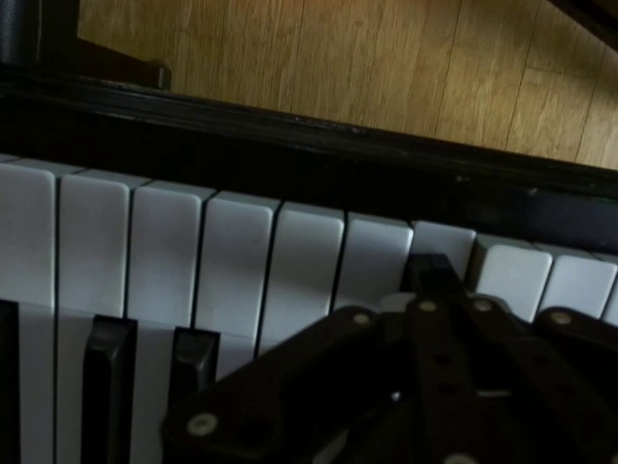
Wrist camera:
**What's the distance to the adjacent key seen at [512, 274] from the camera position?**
15.6 centimetres, roughly.

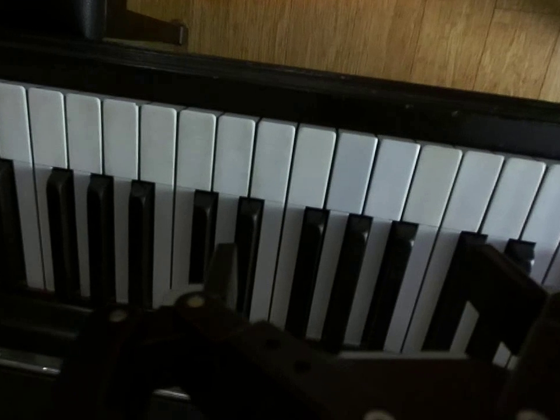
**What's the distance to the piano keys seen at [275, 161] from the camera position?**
25.4 centimetres, roughly.

